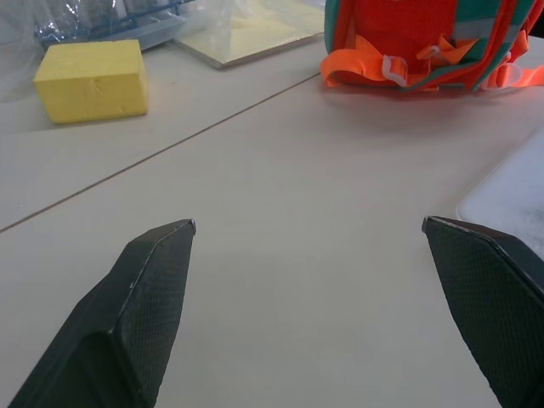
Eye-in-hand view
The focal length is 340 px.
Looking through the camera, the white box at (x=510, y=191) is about 9.0 inches away.
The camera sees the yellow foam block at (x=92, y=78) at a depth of 10.3 inches.
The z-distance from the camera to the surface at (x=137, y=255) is 2.8 inches.
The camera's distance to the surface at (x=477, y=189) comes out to 9.1 inches.
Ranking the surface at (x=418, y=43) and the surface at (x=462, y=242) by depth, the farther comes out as the surface at (x=418, y=43).
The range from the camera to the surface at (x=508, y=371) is 2.6 inches.
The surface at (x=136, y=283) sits 2.5 inches from the camera.
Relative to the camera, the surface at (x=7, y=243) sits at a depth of 7.5 inches.
